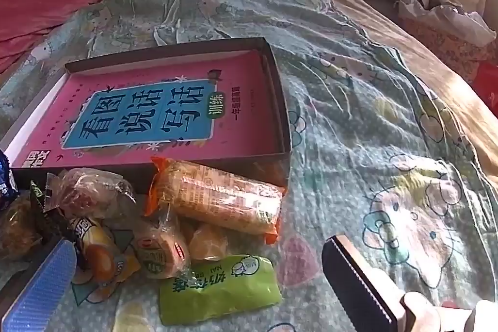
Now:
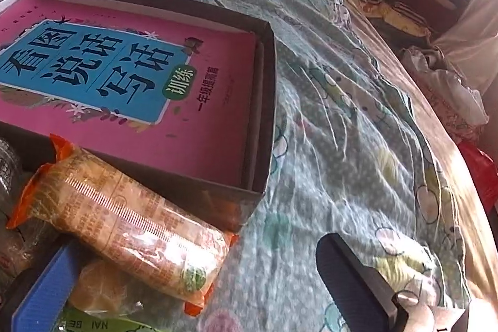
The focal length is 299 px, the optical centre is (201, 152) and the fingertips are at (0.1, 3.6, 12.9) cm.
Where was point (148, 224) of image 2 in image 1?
[228, 189]
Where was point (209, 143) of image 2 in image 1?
[251, 138]
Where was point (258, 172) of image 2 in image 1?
[286, 142]
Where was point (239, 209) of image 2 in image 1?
[280, 168]
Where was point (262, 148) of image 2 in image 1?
[285, 128]
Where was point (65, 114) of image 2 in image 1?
[146, 151]
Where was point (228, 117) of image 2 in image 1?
[258, 117]
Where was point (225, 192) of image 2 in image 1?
[269, 159]
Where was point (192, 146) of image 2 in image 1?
[240, 143]
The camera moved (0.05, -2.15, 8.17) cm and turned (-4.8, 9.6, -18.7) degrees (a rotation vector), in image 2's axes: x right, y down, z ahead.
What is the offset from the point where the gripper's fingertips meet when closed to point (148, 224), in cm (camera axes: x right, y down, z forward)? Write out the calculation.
Same point in image 1: (228, 189)
Lens distortion: small
Corrected for the turn = (228, 189) rotated by (4.8, -9.6, 18.7) degrees = (169, 163)
Disparity in y = 163 - 224 = -61 px
Pixels from centre = 163 - 152 = 11 px
Depth = (focal length · move down - pixels from centre · move ahead) / disparity = (299 · (-2.15) - 11 · 8.17) / (-61) = (-642.85 - 89.87) / (-61) = -732.72 / (-61) = 12.0 cm
Right of the camera = (x - centre x) · depth / focal length = (148 - 201) · 12.0 / 299 = -2.1 cm
Down from the camera = (y - centre y) · depth / focal length = (224 - 152) · 12.0 / 299 = 2.9 cm
Offset = (right, down, depth) - fingertips = (-2.1, 2.9, 12.0) - (0.1, 3.6, 12.9) = (-2.2, -0.7, -0.9) cm
Between the fingers? maybe
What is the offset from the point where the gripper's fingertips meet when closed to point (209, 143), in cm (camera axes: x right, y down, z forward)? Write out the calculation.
Same point in image 1: (251, 138)
Lens distortion: small
Corrected for the turn = (251, 138) rotated by (4.8, -9.6, 18.7) degrees = (207, 122)
Disparity in y = 122 - 143 = -21 px
Pixels from centre = 122 - 152 = -30 px
Depth = (focal length · move down - pixels from centre · move ahead) / disparity = (299 · (-2.15) - (-30) · 8.17) / (-21) = (-642.85 - (-245.1)) / (-21) = -397.75 / (-21) = 18.9 cm
Right of the camera = (x - centre x) · depth / focal length = (209 - 201) · 18.9 / 299 = 0.5 cm
Down from the camera = (y - centre y) · depth / focal length = (143 - 152) · 18.9 / 299 = -0.6 cm
Offset = (right, down, depth) - fingertips = (0.5, -0.6, 18.9) - (0.1, 3.6, 12.9) = (0.4, -4.2, 6.0) cm
Between the fingers? no
